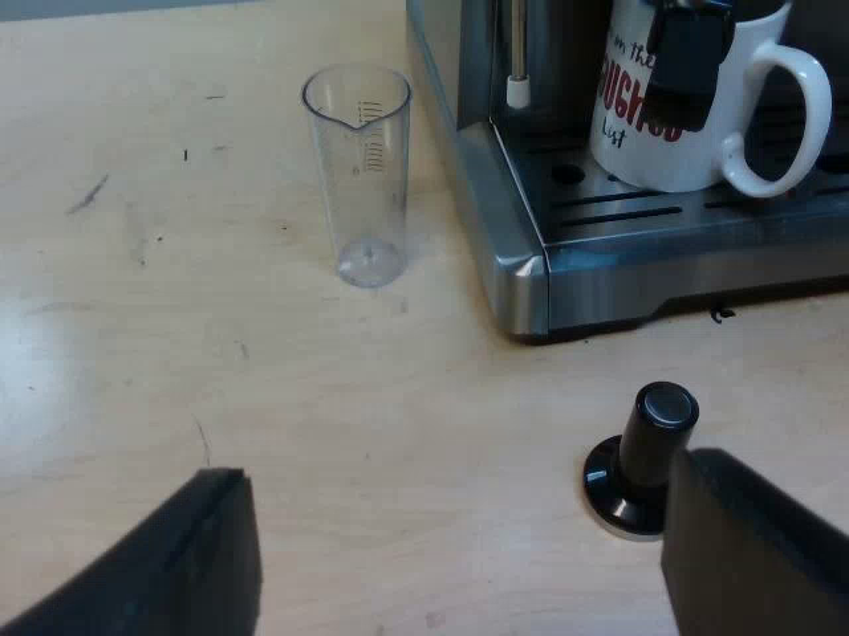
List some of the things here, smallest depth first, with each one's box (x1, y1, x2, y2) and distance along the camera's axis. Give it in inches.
1. black coffee tamper: [582, 382, 699, 539]; 13.7 in
2. silver espresso machine: [407, 0, 849, 341]; 15.6 in
3. clear plastic measuring cup: [302, 64, 411, 288]; 16.1 in
4. white mug: [590, 0, 832, 197]; 16.2 in

